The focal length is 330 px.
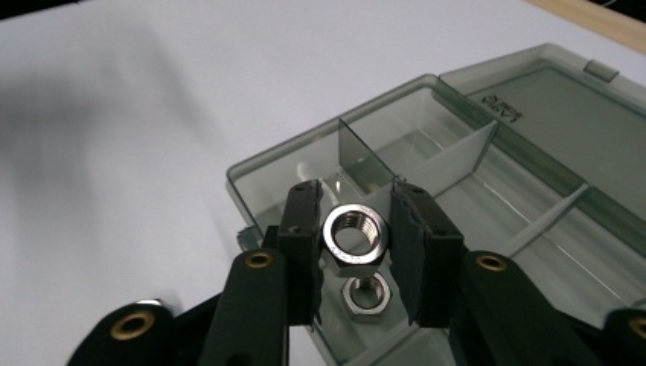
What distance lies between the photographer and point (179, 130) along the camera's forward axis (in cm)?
23.7

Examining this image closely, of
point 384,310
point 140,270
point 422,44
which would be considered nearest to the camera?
point 384,310

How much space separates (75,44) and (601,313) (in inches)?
17.65

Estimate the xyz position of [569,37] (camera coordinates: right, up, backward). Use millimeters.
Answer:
(215, 126, -286)

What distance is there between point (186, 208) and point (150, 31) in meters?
0.230

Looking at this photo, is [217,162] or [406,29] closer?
[217,162]

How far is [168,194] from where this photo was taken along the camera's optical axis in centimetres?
20.3

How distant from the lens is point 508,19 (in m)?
0.306

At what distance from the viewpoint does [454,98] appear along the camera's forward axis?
0.186 metres

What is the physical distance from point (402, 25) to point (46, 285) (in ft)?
1.069

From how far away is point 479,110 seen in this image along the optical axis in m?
0.174

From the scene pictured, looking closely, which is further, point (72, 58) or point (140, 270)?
point (72, 58)

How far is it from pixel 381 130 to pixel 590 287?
13.0 centimetres

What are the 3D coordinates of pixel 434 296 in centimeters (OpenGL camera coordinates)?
(2.4, -2.4, -7.1)

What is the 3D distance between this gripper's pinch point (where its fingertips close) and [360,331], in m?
0.072

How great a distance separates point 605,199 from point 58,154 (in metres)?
0.319

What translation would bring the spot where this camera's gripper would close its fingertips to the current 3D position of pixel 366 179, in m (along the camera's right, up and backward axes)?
(0.015, 0.008, -0.067)

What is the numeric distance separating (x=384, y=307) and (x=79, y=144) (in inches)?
9.23

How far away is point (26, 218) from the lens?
0.198 meters

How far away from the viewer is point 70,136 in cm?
24.1

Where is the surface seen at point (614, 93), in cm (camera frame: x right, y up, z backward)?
(20.5, 6.2, -23.0)

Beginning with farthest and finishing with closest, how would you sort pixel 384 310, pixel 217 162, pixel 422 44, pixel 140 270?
pixel 422 44, pixel 217 162, pixel 140 270, pixel 384 310

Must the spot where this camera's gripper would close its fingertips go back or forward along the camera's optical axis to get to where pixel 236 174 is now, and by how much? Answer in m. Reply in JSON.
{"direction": "forward", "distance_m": 0.043}

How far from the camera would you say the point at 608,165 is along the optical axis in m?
0.197

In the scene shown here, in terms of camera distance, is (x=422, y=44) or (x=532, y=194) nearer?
(x=532, y=194)

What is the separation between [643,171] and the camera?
19.2 centimetres

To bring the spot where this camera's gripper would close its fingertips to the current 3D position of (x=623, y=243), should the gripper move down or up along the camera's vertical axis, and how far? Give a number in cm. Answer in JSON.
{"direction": "down", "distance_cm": 2.0}
